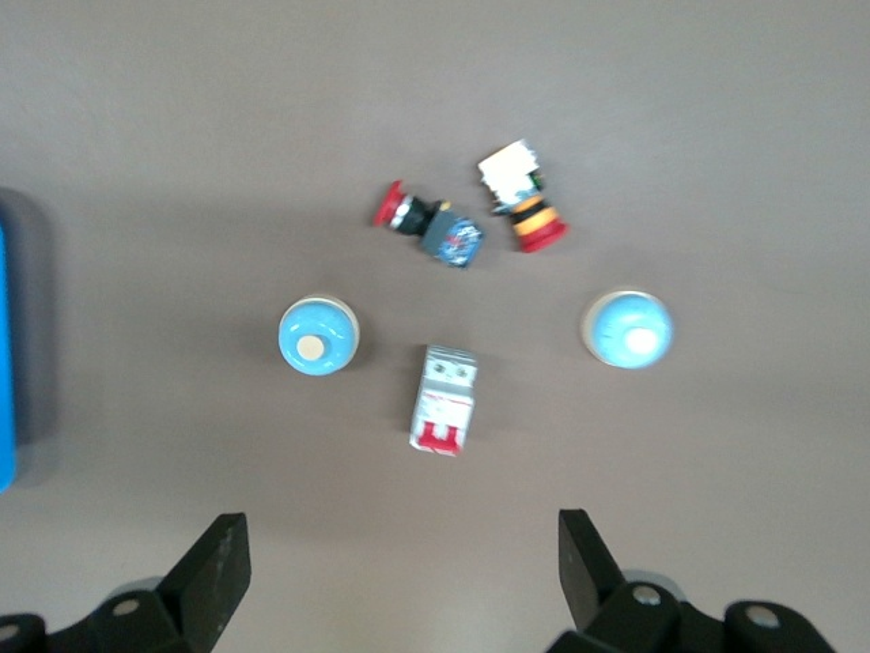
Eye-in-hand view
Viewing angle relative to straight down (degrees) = 16
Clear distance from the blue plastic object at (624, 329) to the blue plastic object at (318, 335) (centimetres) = 18
